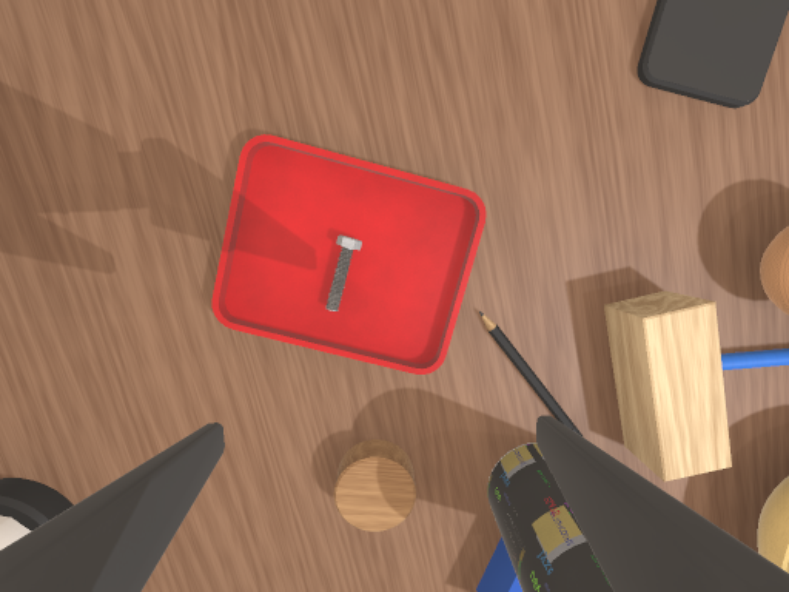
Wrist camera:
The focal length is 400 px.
Could you work out how far sideways the hand must move to line up with the tray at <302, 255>?
Answer: Best guess: 5.0 cm left.
Could you work out how far sideways the hand must move to line up with the bolt?
Answer: Best guess: 2.6 cm left.
Could you work out how far sideways the hand must move to line up with the block at <669, 383>?
Answer: Best guess: 15.4 cm right.
Could you work out how far sideways the hand must move to line up with the pencil at <527, 373>?
Answer: Best guess: 8.8 cm right.
Could you work out how far sideways the hand must move to line up with the pen at <755, 359>?
Answer: Best guess: 22.9 cm right.
Could you work out how far sideways the hand must move to line up with the spot at pixel <637, 380>?
Answer: Best guess: 14.5 cm right.
where's the cylinder at <375, 486> from the tool tip, lateral vertical and depth
Answer: Looks like 0.7 cm left, 8.8 cm down and 9.8 cm forward.
How far ahead of the fingertips, along the gripper's axis, is the block at <669, 383>?
Answer: Approx. 8.4 cm.
